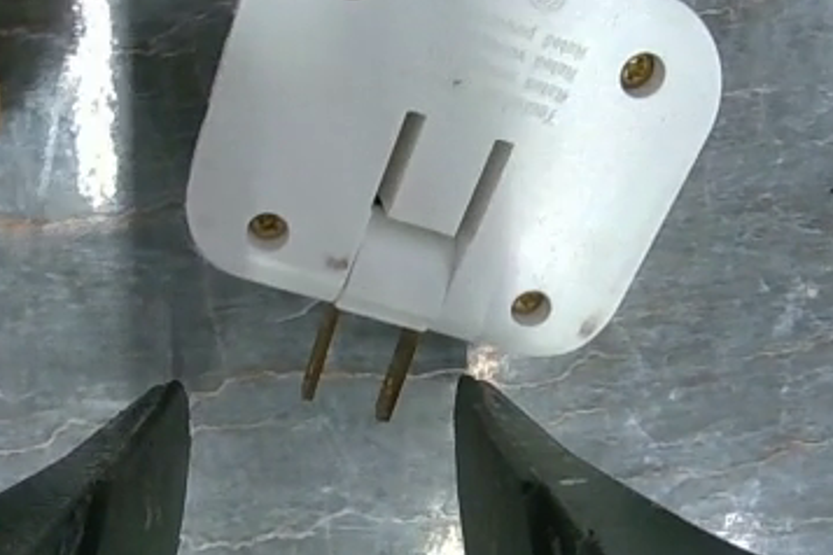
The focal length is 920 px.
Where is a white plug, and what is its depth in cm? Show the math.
Location: (458, 127)
Edges: (213, 93), (645, 252)
Size in pixels = sqrt((645 - 213)^2 + (252 - 93)^2) = 460 px
Real size ≈ 6.9 cm
Depth = focal length * real size / size in pixels = 920 * 6.9 / 460 = 13.8 cm
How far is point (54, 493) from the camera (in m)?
0.097
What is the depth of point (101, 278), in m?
0.146
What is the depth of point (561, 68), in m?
0.126
